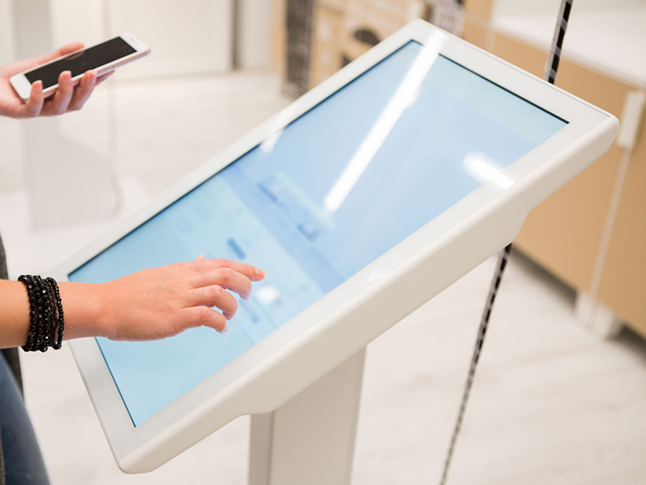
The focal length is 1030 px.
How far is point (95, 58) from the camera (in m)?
1.062
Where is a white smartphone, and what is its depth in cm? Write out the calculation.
Position in the image: (81, 63)
Edges: (14, 87), (144, 44)
Size in pixels = √((144 − 14)² + (87 − 44)²) = 137 px
Physical size ≈ 14.2 cm
Distance from the camera = focal length × physical size / size in pixels = 1030 × 14.2 / 137 = 106.8 cm
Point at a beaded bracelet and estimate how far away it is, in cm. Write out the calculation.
Position in the image: (44, 313)
Edges: (39, 275), (46, 350)
Size in pixels = √((46 − 39)² + (350 − 275)²) = 75 px
Physical size ≈ 5.5 cm
Distance from the camera = focal length × physical size / size in pixels = 1030 × 5.5 / 75 = 75.5 cm
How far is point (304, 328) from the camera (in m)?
0.726
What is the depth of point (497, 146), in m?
0.778
